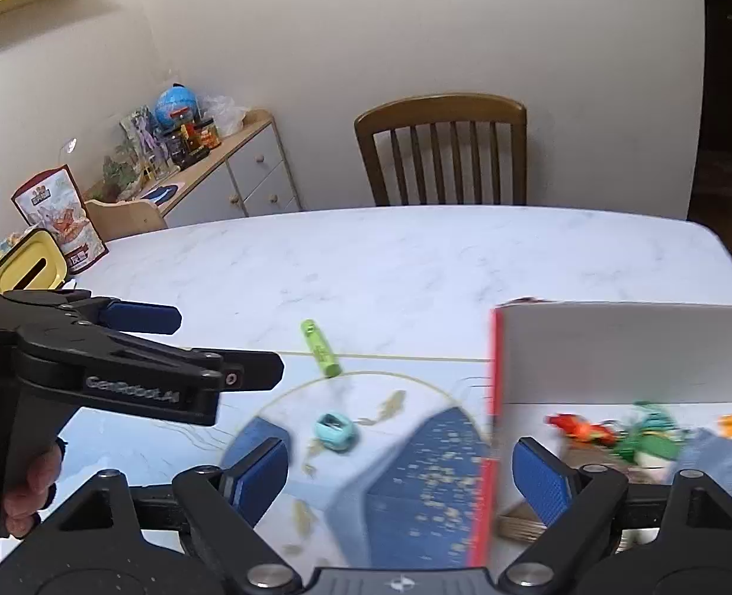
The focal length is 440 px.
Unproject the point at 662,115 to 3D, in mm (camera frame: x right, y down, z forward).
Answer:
(821, -545, 976)

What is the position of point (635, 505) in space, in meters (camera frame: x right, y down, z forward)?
(0.058, 0.044, 0.075)

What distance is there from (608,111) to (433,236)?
857 millimetres

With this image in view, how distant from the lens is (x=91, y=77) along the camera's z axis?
96.0 cm

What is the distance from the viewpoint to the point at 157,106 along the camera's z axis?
1.196m

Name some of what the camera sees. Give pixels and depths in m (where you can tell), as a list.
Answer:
- green toy (651, 441): 0.247 m
- grey-blue packet (713, 466)
- red-and-white cardboard box (642, 353): 0.287 m
- green bar (321, 347): 0.444 m
- white marble table (405, 262): 0.552 m
- yellow container (26, 261): 0.685 m

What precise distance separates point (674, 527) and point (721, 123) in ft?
10.609

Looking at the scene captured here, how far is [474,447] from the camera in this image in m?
0.335

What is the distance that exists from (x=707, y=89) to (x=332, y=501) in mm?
3087

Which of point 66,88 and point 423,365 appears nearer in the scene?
point 423,365

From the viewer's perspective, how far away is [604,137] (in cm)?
108.3

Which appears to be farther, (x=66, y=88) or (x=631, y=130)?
(x=631, y=130)

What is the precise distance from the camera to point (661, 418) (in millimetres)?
252

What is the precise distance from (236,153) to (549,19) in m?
0.904

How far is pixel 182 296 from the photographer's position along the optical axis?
2.037ft

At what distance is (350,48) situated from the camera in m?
1.115

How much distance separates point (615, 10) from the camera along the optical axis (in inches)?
33.20

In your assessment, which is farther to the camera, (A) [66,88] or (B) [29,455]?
(A) [66,88]
